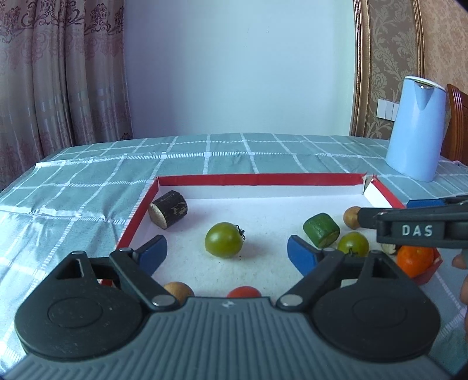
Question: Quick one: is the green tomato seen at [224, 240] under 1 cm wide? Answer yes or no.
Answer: no

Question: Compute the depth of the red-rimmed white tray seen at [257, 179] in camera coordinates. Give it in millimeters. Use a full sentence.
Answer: From the viewpoint of this photo, the red-rimmed white tray seen at [257, 179] is 292 mm away.

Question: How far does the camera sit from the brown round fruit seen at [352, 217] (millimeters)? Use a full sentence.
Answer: From the viewpoint of this photo, the brown round fruit seen at [352, 217] is 225 mm away.

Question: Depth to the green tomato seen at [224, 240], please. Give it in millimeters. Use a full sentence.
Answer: The distance from the camera to the green tomato seen at [224, 240] is 192 mm.

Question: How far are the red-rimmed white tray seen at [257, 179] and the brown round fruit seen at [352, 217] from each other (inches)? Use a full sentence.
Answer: From the red-rimmed white tray seen at [257, 179] to the brown round fruit seen at [352, 217] it is 5.3 in.

